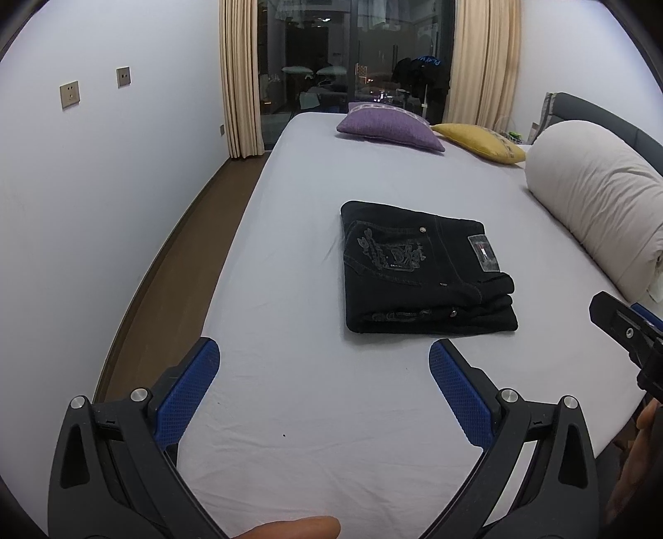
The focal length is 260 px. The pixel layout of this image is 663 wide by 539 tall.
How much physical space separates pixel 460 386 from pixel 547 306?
0.41m

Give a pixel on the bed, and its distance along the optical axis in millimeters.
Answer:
[298,248], 387 millimeters

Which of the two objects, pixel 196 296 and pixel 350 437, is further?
pixel 196 296

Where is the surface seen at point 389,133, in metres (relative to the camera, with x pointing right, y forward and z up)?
(0.242, 0.881, 0.539)

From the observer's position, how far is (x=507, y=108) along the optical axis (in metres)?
2.12

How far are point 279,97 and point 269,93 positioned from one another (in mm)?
156

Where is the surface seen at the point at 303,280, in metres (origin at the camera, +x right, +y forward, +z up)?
(-0.031, 0.340, -0.009)

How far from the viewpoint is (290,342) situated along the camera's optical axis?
27.5cm

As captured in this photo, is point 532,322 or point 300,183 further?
point 300,183

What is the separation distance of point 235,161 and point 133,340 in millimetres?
2142

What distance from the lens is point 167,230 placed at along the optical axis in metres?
1.47

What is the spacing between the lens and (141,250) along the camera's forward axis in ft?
3.95

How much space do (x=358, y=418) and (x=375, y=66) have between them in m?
3.38

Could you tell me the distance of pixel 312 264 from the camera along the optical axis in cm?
36.2

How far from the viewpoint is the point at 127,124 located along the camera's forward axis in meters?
0.86

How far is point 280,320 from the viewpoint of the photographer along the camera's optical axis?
29.4 centimetres

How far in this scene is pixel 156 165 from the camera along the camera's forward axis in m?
1.22

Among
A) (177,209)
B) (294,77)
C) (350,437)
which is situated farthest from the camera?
(294,77)

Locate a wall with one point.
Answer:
[83, 207]
